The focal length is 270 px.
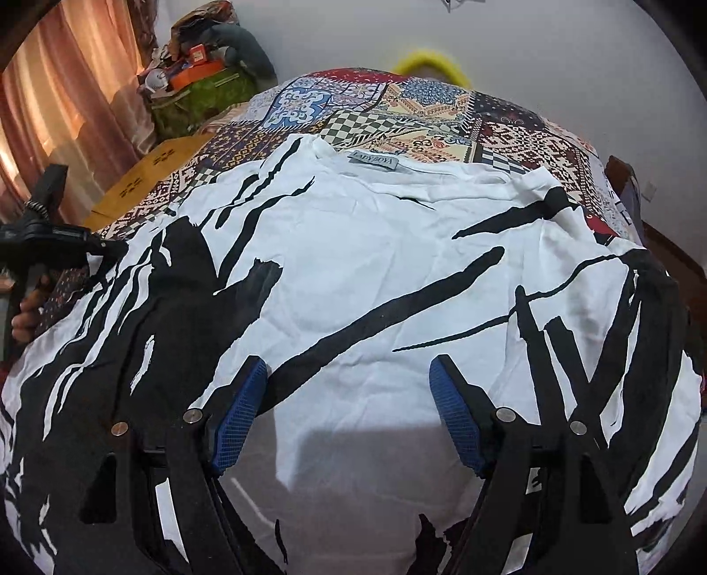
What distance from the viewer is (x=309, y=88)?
448mm

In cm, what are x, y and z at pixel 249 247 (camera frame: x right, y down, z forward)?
(-5.8, -2.8, 15.7)

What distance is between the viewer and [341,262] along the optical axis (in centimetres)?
14.0

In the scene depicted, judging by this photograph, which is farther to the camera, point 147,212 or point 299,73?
point 299,73

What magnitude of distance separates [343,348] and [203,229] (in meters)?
0.14

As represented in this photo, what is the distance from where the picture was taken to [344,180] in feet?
0.62

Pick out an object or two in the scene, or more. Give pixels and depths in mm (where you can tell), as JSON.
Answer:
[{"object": "yellow hoop", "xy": [434, 62]}, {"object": "patchwork bedspread", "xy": [442, 115], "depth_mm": 373}]

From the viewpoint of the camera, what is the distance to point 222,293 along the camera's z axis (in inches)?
5.61

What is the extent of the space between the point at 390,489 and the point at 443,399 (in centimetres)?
4.1

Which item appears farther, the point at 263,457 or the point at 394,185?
the point at 394,185

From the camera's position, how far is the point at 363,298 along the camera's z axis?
0.418ft

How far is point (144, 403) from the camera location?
0.346 ft

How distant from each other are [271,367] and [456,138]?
266mm

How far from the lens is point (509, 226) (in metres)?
0.14

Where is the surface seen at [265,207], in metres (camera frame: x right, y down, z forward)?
(-0.055, -0.060, 0.176)

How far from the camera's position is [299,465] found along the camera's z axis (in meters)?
0.09

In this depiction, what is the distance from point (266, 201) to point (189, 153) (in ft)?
1.92

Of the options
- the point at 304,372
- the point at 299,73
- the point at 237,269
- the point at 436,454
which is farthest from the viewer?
the point at 299,73
